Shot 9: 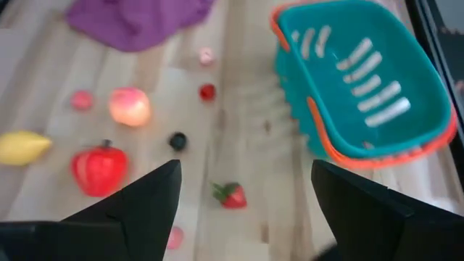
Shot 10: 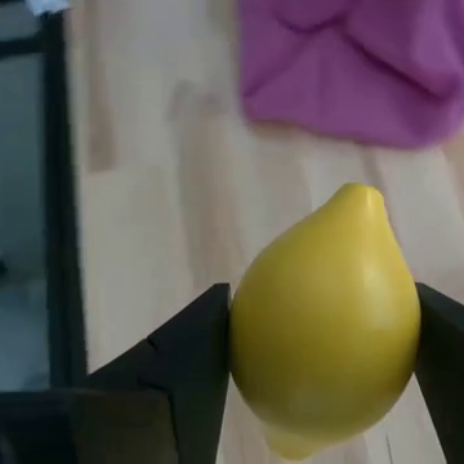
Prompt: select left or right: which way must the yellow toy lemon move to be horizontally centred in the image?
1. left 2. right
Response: 1

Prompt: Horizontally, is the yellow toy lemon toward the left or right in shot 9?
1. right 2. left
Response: 2

